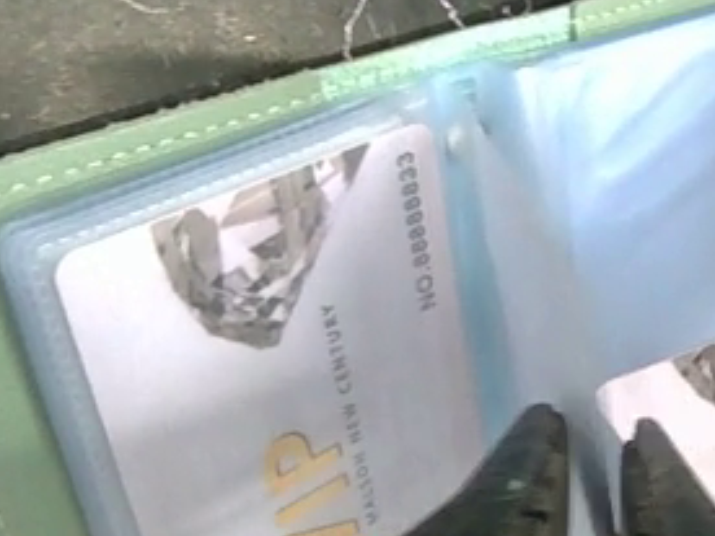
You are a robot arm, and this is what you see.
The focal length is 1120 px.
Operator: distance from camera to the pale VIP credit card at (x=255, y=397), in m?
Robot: ~0.155 m
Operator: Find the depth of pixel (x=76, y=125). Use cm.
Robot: ~14.4 cm
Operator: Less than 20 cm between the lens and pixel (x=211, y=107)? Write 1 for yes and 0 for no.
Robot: 1
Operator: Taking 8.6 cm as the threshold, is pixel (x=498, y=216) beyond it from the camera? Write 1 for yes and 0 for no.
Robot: 1
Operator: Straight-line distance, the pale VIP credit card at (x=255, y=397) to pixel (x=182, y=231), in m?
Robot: ~0.026 m
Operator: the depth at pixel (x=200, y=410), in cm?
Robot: ~15.1 cm
